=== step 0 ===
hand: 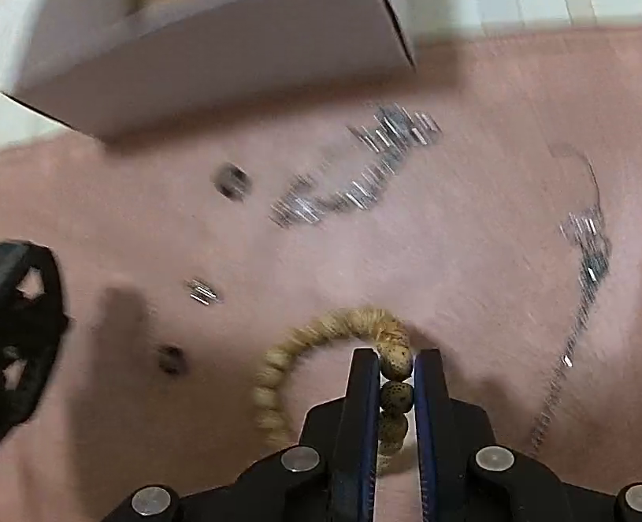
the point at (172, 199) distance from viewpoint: 22.4 cm
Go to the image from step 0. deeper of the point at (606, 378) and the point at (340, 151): The point at (340, 151)
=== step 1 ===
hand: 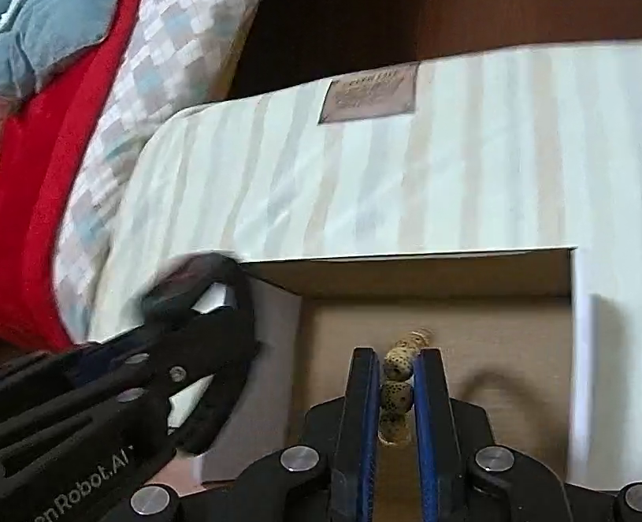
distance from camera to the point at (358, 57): 101.5 cm
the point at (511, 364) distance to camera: 23.3 cm
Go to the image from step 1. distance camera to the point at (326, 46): 108.2 cm
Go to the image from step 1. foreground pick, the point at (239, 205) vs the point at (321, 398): The point at (321, 398)
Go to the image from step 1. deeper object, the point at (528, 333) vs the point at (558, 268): The point at (528, 333)
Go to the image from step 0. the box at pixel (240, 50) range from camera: 18.0 cm
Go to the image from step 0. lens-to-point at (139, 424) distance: 21.3 cm
